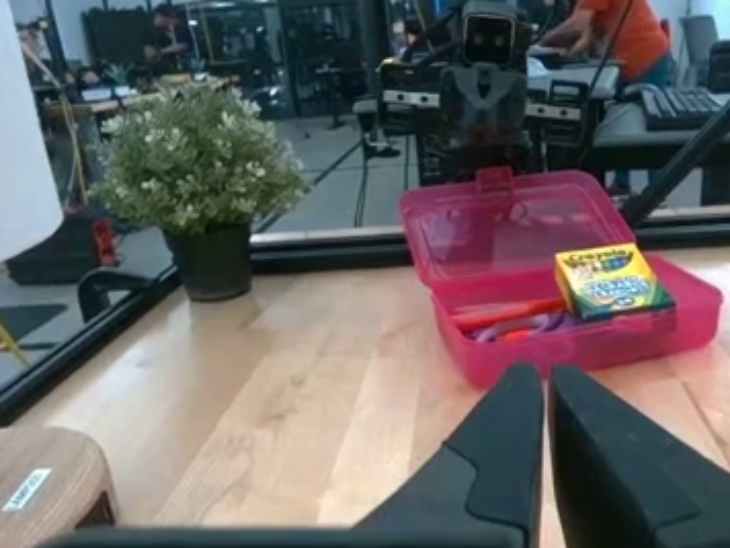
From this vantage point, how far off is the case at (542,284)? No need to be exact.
The camera is 23 inches from the case at (542,284).
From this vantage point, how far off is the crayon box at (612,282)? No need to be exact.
The camera is 20 inches from the crayon box at (612,282).
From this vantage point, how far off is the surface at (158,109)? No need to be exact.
The camera is 26 inches from the surface at (158,109).
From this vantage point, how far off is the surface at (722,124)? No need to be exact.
The camera is 26 inches from the surface at (722,124).
